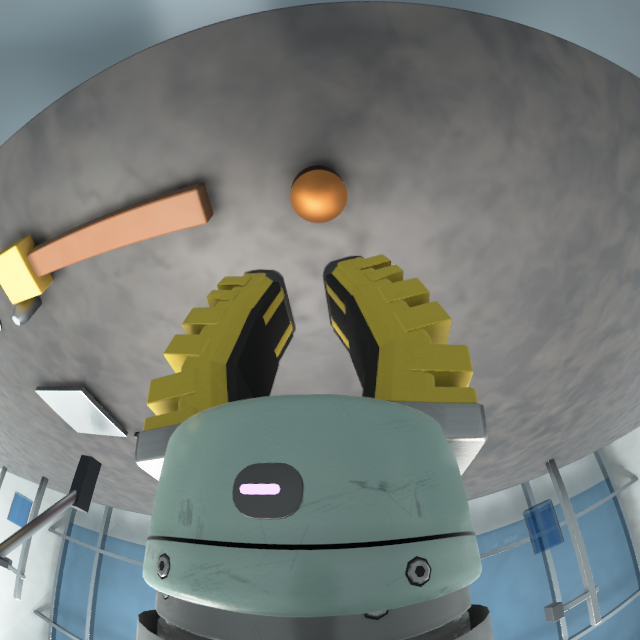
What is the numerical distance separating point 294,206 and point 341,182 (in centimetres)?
3.3

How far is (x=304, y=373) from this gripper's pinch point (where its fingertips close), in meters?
0.201

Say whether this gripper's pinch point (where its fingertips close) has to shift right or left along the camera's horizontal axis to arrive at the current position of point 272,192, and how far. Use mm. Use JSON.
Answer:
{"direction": "left", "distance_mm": 27}

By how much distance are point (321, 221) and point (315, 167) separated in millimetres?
36

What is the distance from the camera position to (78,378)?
12.32 inches

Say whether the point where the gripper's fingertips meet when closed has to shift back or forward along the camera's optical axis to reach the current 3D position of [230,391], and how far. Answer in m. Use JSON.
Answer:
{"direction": "back", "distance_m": 0.044}

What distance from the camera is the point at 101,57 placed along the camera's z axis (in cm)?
58.8

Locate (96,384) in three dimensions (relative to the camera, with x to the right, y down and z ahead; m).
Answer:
(-0.299, 0.086, 0.320)

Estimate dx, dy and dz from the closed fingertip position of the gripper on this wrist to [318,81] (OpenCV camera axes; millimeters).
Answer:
(4, -140, 24)

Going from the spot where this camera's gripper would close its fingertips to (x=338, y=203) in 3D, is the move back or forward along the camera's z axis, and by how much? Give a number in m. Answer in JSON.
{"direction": "forward", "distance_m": 0.060}

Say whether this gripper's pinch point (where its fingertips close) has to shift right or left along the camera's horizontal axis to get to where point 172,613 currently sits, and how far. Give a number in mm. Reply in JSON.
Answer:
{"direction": "left", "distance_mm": 17}

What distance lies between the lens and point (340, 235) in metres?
0.213

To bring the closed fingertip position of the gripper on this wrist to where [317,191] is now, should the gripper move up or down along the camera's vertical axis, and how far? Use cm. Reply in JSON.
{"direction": "up", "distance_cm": 7.3}

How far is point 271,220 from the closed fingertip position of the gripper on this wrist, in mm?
112

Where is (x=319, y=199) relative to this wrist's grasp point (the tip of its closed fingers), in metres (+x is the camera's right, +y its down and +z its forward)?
(0.004, -0.069, 0.055)

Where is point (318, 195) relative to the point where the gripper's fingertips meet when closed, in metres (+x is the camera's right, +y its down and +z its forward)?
(0.004, -0.071, 0.053)

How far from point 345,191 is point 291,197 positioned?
3.4 cm

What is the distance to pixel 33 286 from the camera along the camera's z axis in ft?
0.624

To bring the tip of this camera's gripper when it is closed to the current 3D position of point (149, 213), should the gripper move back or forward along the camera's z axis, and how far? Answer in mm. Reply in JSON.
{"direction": "forward", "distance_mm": 55}

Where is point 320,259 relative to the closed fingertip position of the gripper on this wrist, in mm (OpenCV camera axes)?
(5, -42, 107)
